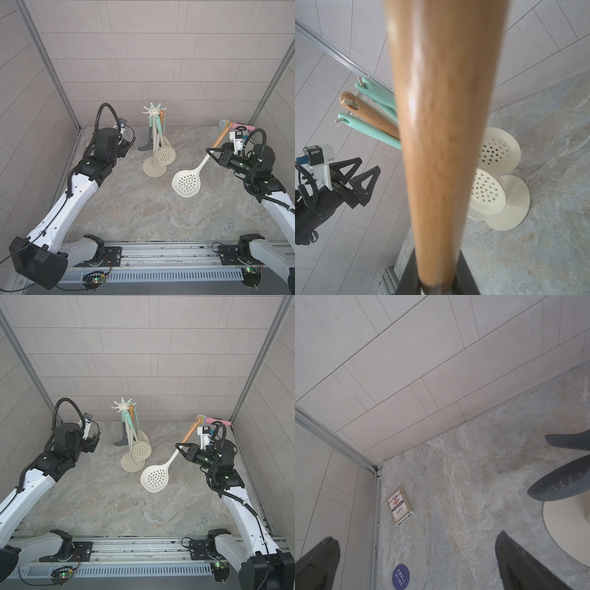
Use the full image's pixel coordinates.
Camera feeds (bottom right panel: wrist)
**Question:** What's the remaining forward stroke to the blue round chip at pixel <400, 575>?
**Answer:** around 16.6 centimeters

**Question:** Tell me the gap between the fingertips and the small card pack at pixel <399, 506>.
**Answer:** around 40.6 centimeters

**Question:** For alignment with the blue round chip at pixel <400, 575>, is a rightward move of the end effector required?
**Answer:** no

